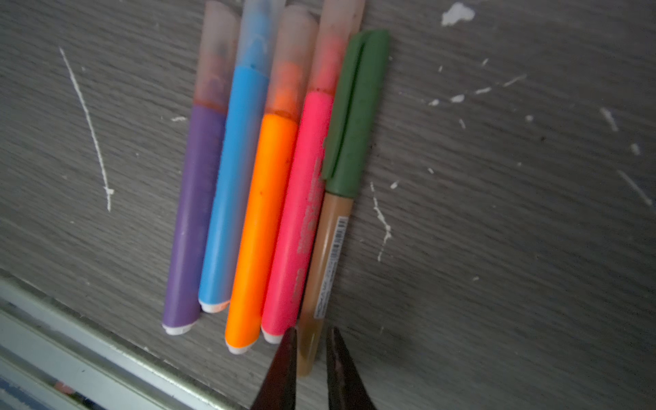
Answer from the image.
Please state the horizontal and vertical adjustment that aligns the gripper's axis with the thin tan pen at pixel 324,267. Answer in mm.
Aligning the claw with the thin tan pen at pixel 324,267 in the gripper's frame takes 2 mm right and 27 mm up.
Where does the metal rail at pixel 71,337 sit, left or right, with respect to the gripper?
Easy: left.
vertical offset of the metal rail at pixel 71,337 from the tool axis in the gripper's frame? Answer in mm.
The gripper's vertical error to the metal rail at pixel 71,337, expressed in its own frame, is 35 mm down.
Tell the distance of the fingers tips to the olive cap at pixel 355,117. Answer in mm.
About 82 mm from the olive cap at pixel 355,117.
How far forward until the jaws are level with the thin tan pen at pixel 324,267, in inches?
That'd be 0.3 in.
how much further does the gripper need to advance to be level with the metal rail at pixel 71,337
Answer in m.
Around 0.023 m forward.
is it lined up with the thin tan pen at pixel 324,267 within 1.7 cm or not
Nope
